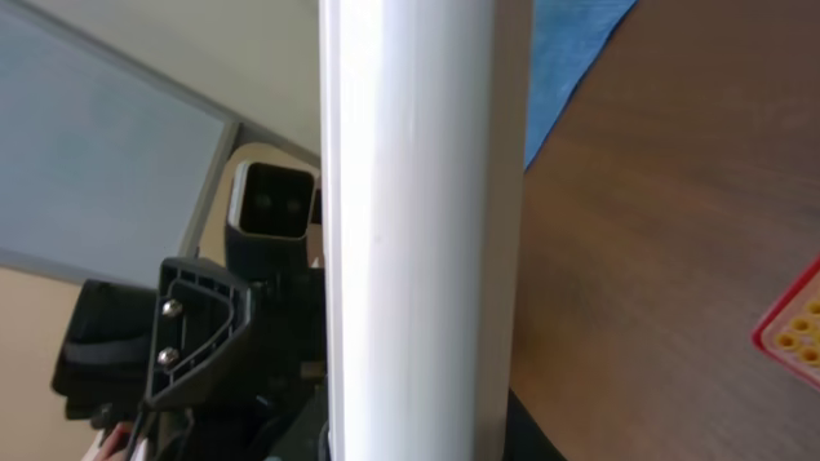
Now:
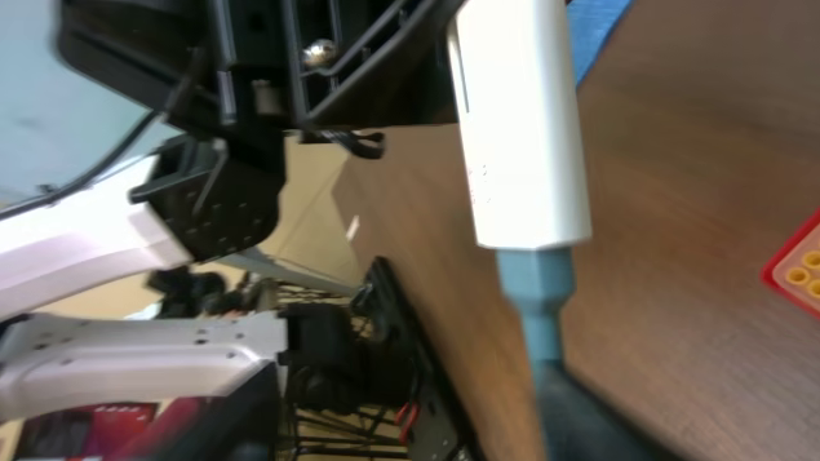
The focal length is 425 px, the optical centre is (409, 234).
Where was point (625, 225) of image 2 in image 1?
[623, 276]
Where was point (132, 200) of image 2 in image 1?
moved
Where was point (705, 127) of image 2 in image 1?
[698, 182]
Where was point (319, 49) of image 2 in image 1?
moved
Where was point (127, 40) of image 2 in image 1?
moved
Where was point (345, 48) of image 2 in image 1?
moved
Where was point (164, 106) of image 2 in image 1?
moved
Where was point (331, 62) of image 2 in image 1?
moved
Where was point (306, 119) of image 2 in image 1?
moved
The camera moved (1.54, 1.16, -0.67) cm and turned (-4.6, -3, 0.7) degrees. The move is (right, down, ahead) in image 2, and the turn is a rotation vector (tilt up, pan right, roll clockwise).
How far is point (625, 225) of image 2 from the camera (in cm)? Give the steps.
Match in image 1: (623, 276)
Lens distortion: small
Without the rotation = (623, 276) rotated by (4.6, 3, -0.7) degrees = (651, 240)
Shift in x = 651 - 625 = 26 px
Pixels from centre = 651 - 409 = 242 px
Depth = (focal length × move right - pixels from centre × move ahead) / shift = (425 × 1.54 - 242 × (-0.67)) / 26 = (654.5 - (-162.14)) / 26 = 816.64 / 26 = 31.4 cm
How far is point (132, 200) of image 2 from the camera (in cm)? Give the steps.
Match in image 1: it moved, so can't triangulate
Depth ≈ 22.4 cm
